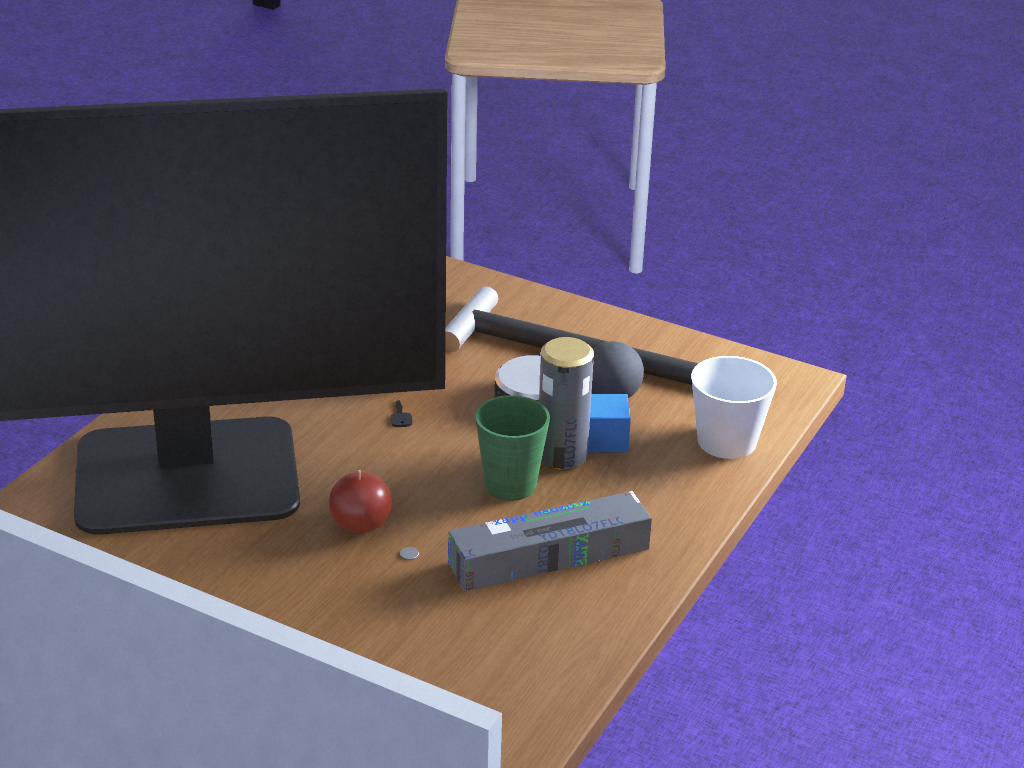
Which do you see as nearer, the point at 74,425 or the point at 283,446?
the point at 283,446

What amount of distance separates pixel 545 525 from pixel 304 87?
3.008 m

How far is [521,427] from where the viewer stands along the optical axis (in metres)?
1.824

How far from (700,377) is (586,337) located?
183mm

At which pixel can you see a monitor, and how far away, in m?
[216,284], 1.706 m

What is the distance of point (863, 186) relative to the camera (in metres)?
4.163

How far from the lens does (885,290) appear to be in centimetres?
377.0

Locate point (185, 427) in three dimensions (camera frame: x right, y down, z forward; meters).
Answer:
(-0.327, 0.044, 1.801)

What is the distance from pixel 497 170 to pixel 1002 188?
3.844 feet

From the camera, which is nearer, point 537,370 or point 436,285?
point 436,285

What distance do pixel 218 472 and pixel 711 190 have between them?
97.86 inches

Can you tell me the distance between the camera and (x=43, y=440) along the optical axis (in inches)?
127.73

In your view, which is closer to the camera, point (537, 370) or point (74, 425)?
point (537, 370)

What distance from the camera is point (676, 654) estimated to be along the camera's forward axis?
2815 millimetres

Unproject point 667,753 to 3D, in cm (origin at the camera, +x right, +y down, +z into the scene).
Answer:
(22.8, 54.1, 263.6)

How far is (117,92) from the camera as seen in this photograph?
4.481 m

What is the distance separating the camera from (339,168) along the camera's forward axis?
1.660 m

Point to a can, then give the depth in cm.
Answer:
[566,401], 180.2 cm

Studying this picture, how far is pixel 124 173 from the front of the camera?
1627 millimetres
